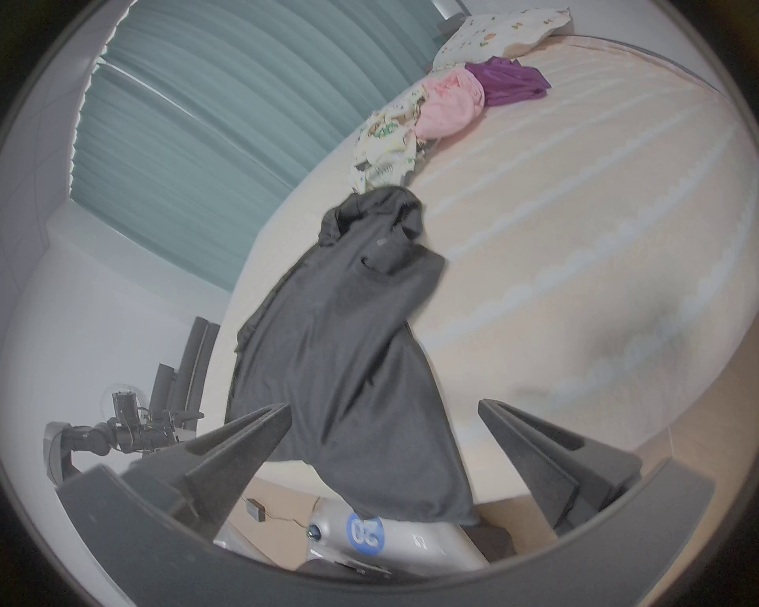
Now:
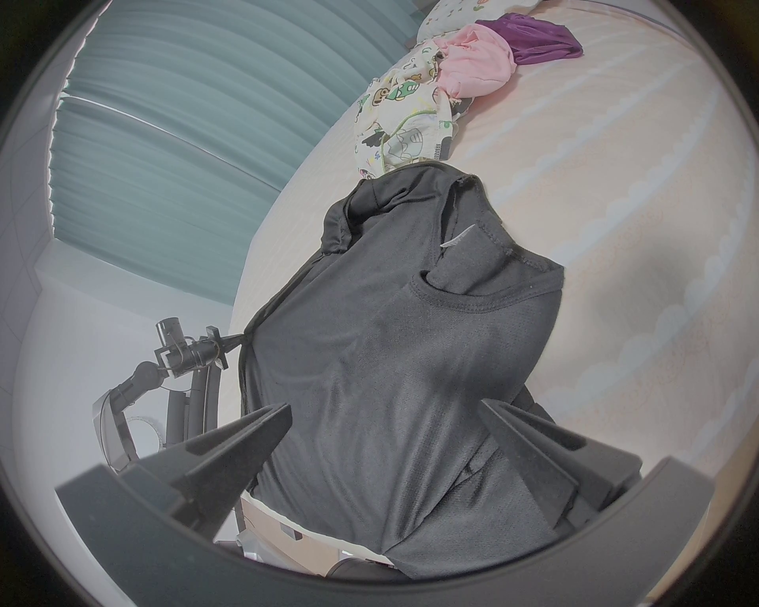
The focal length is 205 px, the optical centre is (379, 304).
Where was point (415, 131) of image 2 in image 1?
[387, 164]
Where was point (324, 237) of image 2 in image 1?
[320, 233]
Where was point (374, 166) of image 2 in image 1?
[359, 186]
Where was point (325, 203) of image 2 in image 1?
[325, 207]
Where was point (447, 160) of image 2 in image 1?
[408, 186]
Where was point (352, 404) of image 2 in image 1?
[317, 345]
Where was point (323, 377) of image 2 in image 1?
[302, 331]
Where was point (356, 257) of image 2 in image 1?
[339, 250]
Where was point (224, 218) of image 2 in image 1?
[236, 207]
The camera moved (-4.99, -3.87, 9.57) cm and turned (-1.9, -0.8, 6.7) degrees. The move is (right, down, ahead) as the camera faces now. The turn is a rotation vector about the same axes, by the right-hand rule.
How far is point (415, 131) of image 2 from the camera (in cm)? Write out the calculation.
Same point in image 1: (387, 164)
Lens distortion: too large to triangulate
Depth ≈ 19.2 cm
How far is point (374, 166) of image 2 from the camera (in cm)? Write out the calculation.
Same point in image 1: (359, 186)
Lens distortion: too large to triangulate
Depth ≈ 24.3 cm
